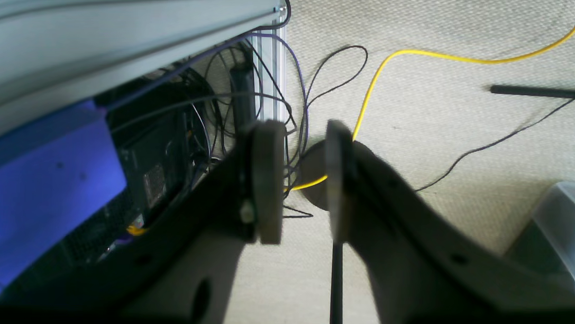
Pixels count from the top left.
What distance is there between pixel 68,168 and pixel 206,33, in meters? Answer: ~0.188 meters
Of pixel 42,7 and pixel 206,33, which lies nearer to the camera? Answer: pixel 42,7
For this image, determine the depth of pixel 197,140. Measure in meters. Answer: ~0.692 meters
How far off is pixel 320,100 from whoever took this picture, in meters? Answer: ~0.655 meters
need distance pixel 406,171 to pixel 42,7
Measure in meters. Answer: ~0.726 meters
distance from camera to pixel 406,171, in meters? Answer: ~0.719 meters
